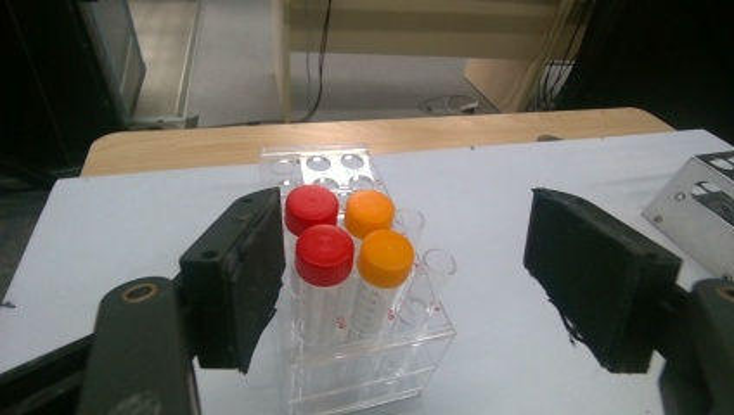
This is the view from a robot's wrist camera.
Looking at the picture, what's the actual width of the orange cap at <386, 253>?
Looks like 2.0 centimeters.
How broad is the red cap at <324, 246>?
Looks like 1.9 centimeters.
